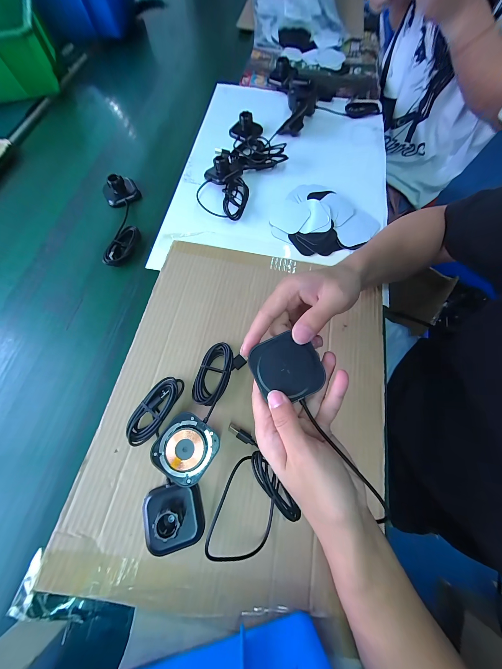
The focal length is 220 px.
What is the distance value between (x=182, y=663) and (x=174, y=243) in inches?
18.49

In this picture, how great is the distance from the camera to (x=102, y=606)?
0.697ft

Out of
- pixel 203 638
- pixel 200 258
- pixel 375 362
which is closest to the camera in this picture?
pixel 203 638

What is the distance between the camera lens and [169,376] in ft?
0.93

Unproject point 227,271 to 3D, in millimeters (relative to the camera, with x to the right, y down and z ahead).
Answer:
(-37, -98, 344)

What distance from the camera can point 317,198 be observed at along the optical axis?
383mm

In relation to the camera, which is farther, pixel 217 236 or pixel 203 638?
pixel 217 236

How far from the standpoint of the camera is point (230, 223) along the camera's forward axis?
1.240 ft

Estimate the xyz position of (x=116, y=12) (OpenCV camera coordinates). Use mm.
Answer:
(-352, -846, 580)

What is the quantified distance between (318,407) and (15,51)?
2.812 feet

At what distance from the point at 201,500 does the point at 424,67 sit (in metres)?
0.88

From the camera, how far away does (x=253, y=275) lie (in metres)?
0.34

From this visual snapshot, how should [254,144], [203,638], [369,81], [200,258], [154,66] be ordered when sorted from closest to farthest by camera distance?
[203,638], [200,258], [254,144], [369,81], [154,66]

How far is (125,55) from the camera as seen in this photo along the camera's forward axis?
67.4 cm

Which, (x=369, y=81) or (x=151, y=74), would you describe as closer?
(x=369, y=81)

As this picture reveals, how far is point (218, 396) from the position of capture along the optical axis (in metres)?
0.27

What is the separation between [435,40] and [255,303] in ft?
2.09

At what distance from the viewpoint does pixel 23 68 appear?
1.513 feet

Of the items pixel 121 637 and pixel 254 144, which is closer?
pixel 121 637

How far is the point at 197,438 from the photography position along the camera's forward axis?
0.785ft

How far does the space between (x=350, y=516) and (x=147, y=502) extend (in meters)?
0.20

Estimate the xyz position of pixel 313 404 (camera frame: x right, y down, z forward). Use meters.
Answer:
(0.057, 0.064, 0.201)

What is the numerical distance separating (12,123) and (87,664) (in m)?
0.94
